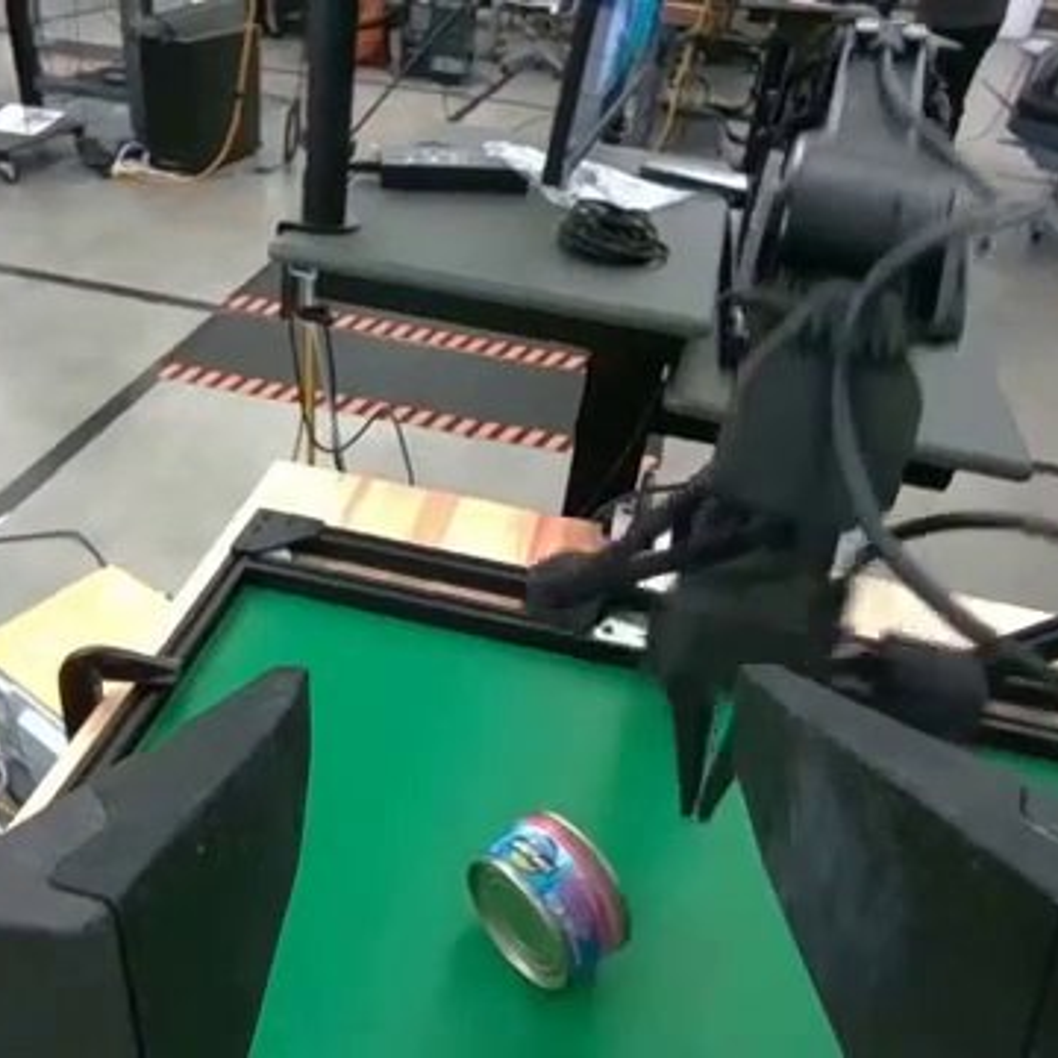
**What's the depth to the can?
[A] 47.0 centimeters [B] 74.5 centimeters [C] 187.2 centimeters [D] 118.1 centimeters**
[A] 47.0 centimeters

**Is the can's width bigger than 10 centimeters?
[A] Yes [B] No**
[B] No

